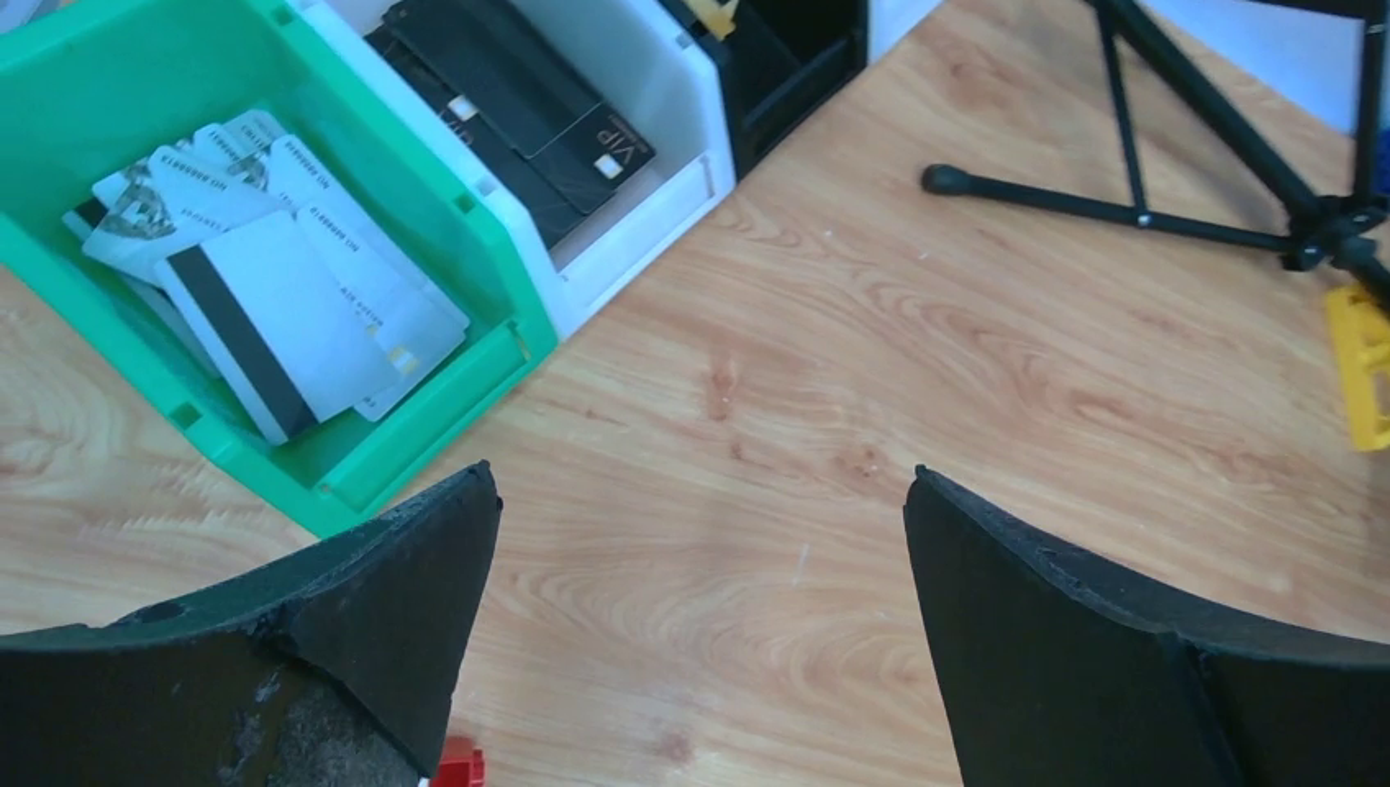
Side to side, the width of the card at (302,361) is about 2.1 in.
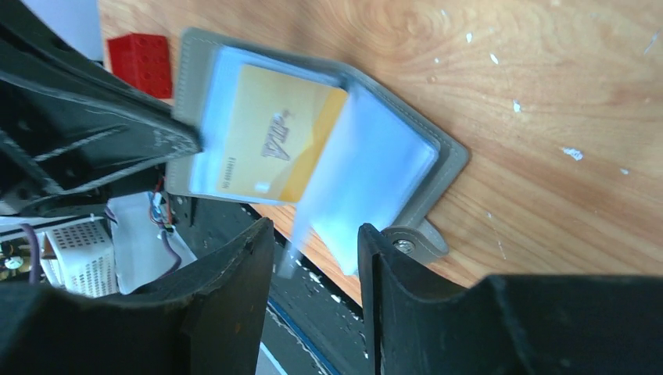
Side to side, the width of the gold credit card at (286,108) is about 2.0 in.
